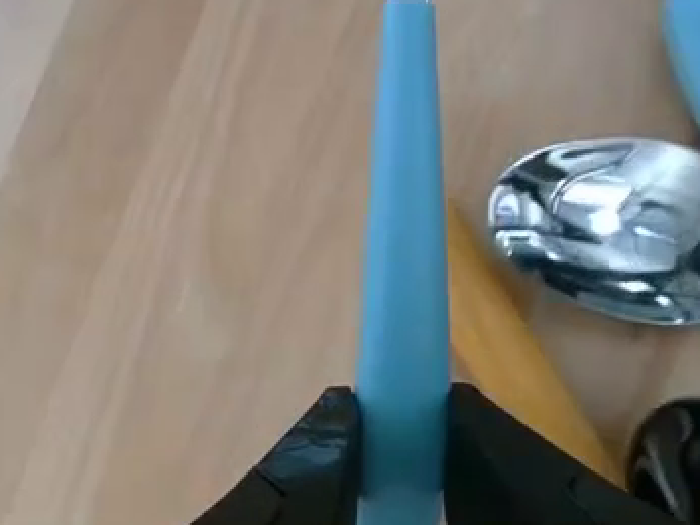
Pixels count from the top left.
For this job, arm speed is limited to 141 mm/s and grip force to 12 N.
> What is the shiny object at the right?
a silver spoon
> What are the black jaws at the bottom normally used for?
They are used for gripping and holding objects.
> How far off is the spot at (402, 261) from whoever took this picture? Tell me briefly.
I'd say 10 centimeters.
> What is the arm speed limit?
141 mm/s
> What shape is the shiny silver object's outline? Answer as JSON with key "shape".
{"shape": "oval"}
